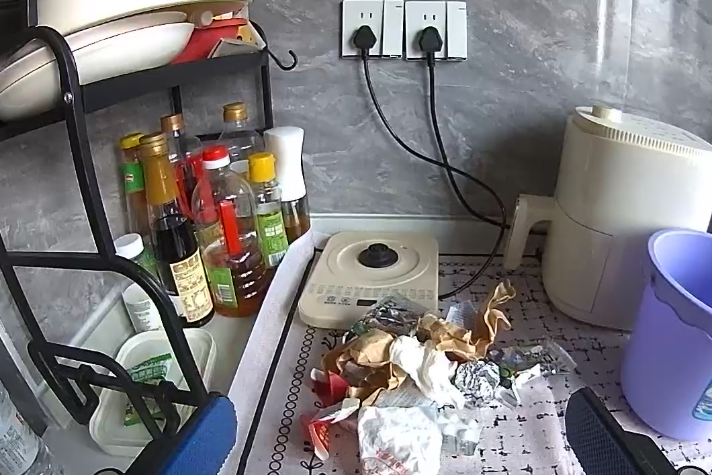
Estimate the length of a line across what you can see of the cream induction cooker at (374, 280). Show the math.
Actual size ≈ 17.1 cm
Opposite edges: (309, 280), (437, 280)
Apparent size = 437 - 309 = 128 px
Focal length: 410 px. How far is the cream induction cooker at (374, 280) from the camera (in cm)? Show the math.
Depth = focal length · actual size / apparent size = 410 · 17.1 / 128 = 54.8 cm
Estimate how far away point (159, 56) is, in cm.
24.7
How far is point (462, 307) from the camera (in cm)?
42.8
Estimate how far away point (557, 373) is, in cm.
43.3
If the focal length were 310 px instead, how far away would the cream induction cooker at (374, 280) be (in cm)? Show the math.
Depth = focal length · actual size / apparent size = 310 · 17.1 / 128 = 41.4 cm
